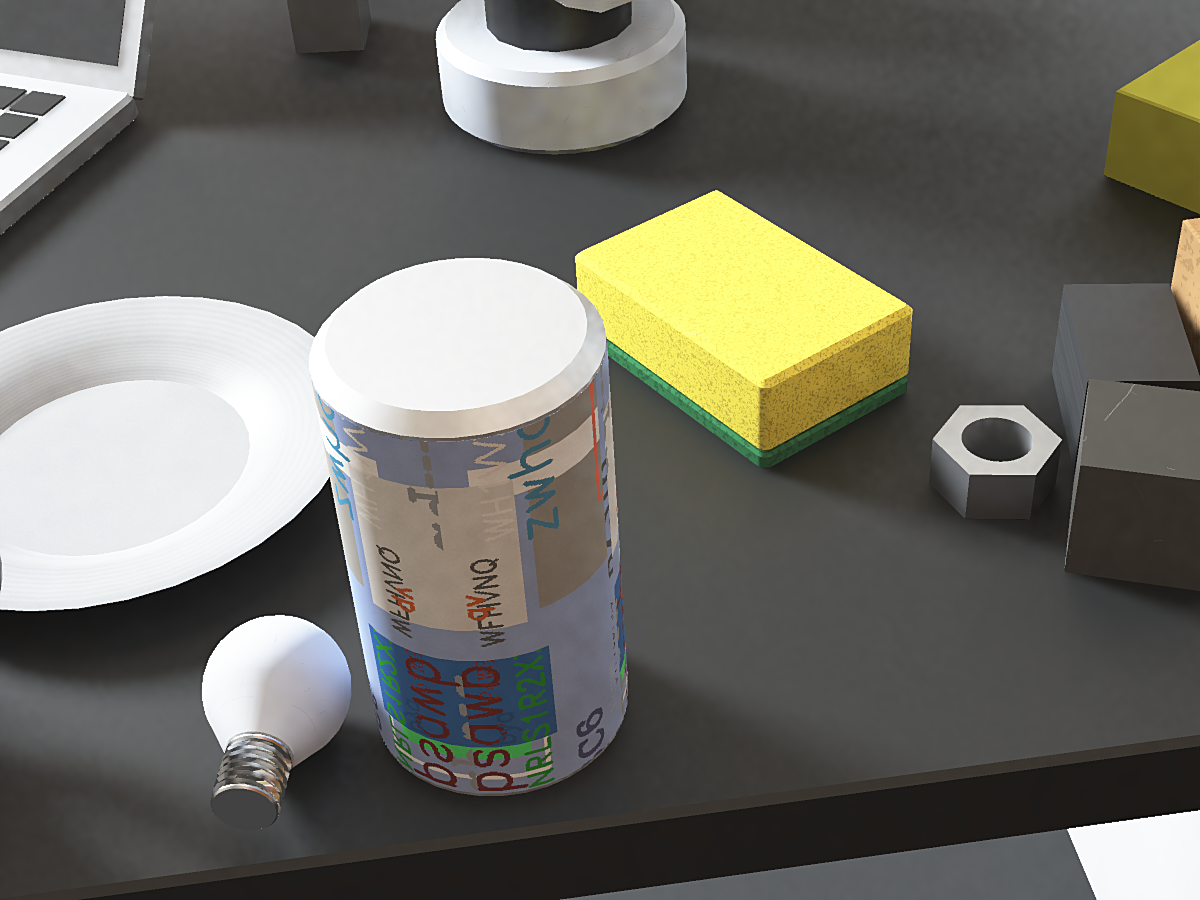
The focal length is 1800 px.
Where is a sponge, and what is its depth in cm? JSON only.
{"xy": [746, 326], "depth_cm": 54.4}
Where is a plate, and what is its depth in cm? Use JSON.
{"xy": [148, 445], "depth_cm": 56.1}
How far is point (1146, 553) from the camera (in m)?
0.490
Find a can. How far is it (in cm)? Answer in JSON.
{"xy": [478, 519], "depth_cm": 38.8}
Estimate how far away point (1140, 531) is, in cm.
48.6
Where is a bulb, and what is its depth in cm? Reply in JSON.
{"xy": [270, 711], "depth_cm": 43.6}
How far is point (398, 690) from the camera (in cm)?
43.2
